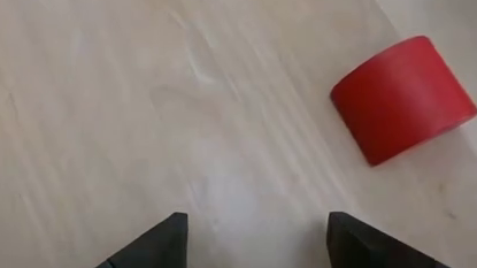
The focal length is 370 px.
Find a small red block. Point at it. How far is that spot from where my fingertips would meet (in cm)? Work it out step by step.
Where the fingertips would meet: at (260, 227), depth: about 10.9 cm
Small red block: at (404, 98), depth: about 10.0 cm
Forward = object depth - fingertip depth = 10.0 - 10.9 = -0.9 cm
Right of the fingertips: about 3.8 cm
Down from the fingertips: about -3.6 cm
Distance = sqrt(forward^2 + right^2 + down^2) = sqrt((-0.9)^2 + 3.8^2 + (-3.6)^2) = 5.3 cm
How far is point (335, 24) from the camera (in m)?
0.125
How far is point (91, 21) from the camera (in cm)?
11.2
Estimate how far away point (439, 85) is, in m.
0.102
